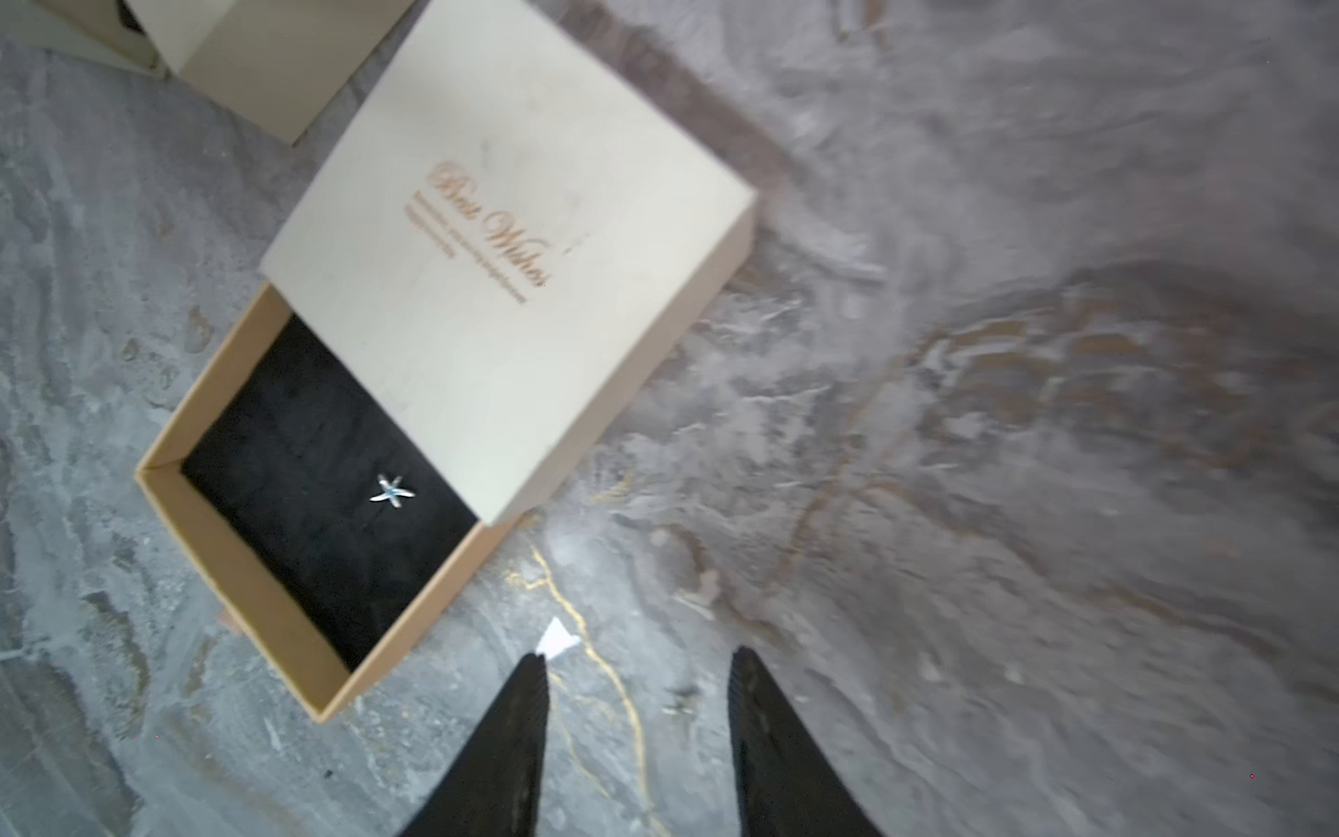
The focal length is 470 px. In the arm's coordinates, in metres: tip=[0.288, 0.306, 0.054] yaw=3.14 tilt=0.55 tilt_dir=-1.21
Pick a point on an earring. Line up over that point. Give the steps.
Earring: pixel (392, 491)
Going straight down, the gripper lands at: (675, 610)
Error right in the image ≈ -0.084 m
Error up in the image ≈ 0.030 m
Image right, in the arm's axes = (cos(yaw), sin(yaw)) = (cos(3.14), sin(3.14)) = (-1.000, 0.002)
Image up, in the arm's axes = (-sin(yaw), cos(yaw)) = (-0.002, -1.000)
Move = error right × image right + error up × image up = -0.084 × (-1.000, 0.002) + 0.030 × (-0.002, -1.000) = (0.084, -0.030) m
Target = tip + move = (0.288, 0.306) + (0.084, -0.030) = (0.372, 0.276) m
Length of the move = √(0.084² + (-0.030)²) = 0.089 m
Lined up to begin with (within 0.02 m)? 0.089 ≥ 0.02, so no
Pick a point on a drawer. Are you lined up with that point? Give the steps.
Drawer: pixel (239, 572)
Going straight down, the gripper lands at: (675, 610)
Error right in the image ≈ -0.135 m
Error up in the image ≈ 0.006 m
Image right, in the arm's axes = (cos(yaw), sin(yaw)) = (cos(3.14), sin(3.14)) = (-1.000, 0.002)
Image up, in the arm's axes = (-sin(yaw), cos(yaw)) = (-0.002, -1.000)
Move = error right × image right + error up × image up = -0.135 × (-1.000, 0.002) + 0.006 × (-0.002, -1.000) = (0.135, -0.006) m
Target = tip + move = (0.288, 0.306) + (0.135, -0.006) = (0.423, 0.300) m
Length of the move = √(0.135² + (-0.006)²) = 0.135 m
Lined up (within 0.02 m)? 0.135 ≥ 0.02, so no
